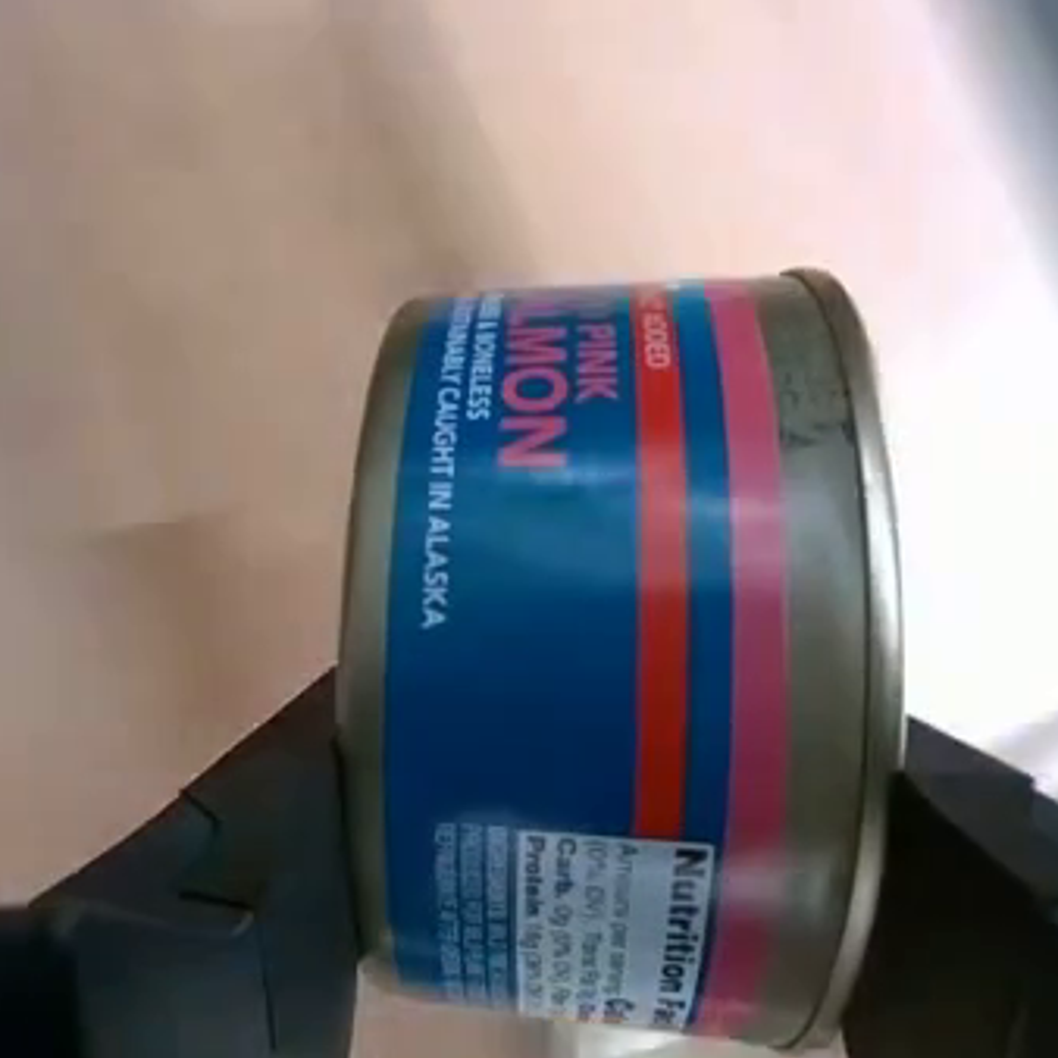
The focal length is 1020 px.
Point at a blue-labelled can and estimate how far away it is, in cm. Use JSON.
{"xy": [621, 640], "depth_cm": 7.6}
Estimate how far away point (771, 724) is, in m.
0.075
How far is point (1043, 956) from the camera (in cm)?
5.9
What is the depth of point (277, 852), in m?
0.067
